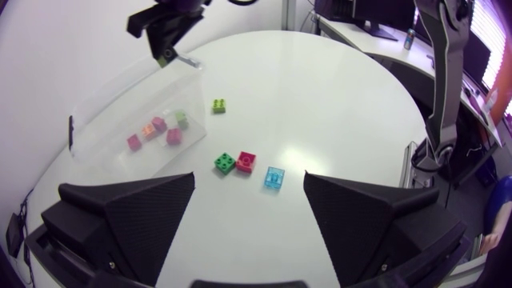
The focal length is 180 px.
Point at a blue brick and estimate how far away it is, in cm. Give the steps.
Pixel: (274, 179)
Opposite edges: (272, 188), (276, 168)
Size in pixels = sqrt((276 - 272)**2 + (188 - 168)**2) = 20 px
Real size ~ 3.8 cm
Depth = focal length * real size / size in pixels = 180 * 3.8 / 20 = 34.2 cm
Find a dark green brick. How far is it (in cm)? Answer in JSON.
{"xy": [226, 162], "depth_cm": 34.9}
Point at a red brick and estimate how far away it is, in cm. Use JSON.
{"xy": [246, 162], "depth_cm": 34.5}
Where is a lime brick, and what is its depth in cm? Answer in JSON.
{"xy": [219, 104], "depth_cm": 45.4}
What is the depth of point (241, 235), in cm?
27.4
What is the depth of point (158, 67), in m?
0.381
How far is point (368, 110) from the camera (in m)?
0.450
